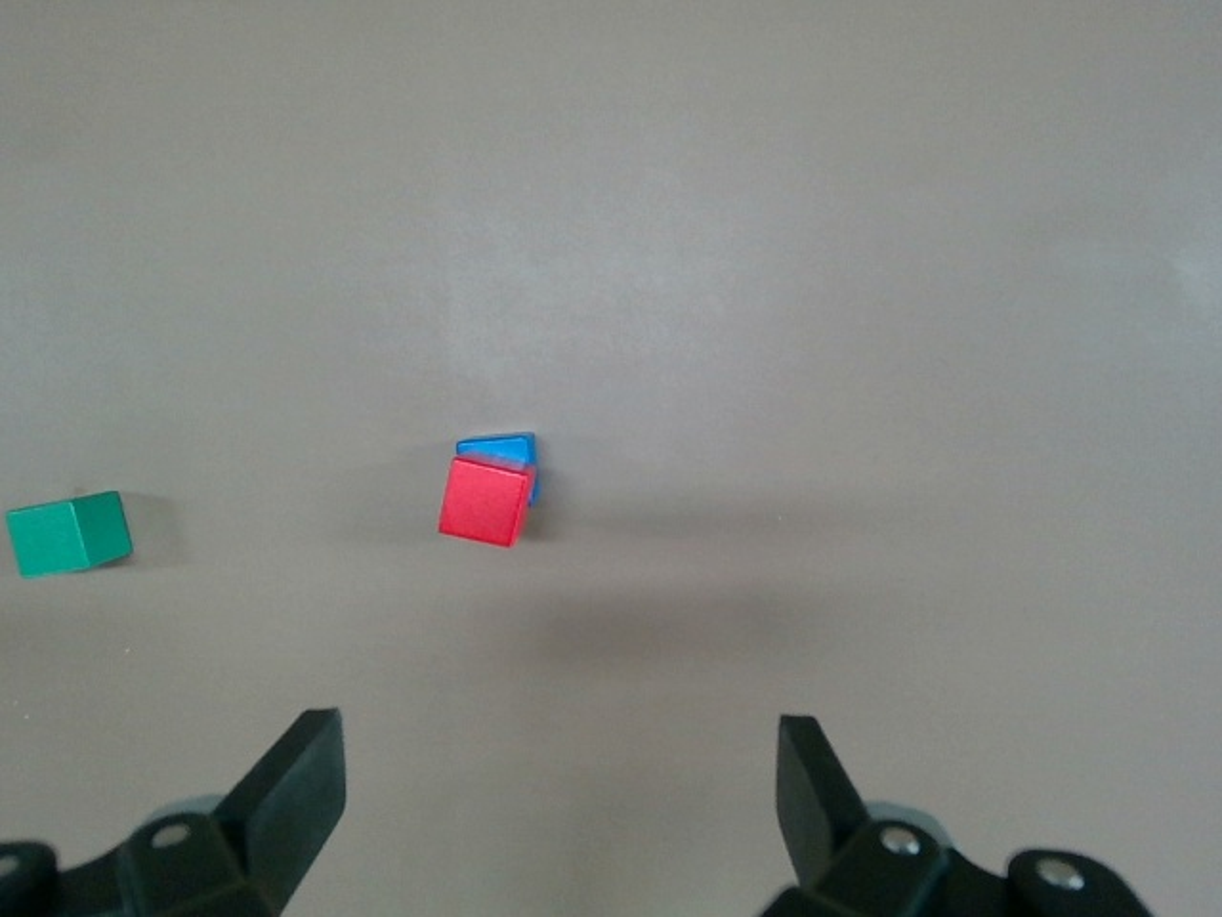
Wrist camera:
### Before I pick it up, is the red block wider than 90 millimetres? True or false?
False.

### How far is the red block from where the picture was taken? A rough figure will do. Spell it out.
Four hundred sixty-three millimetres.

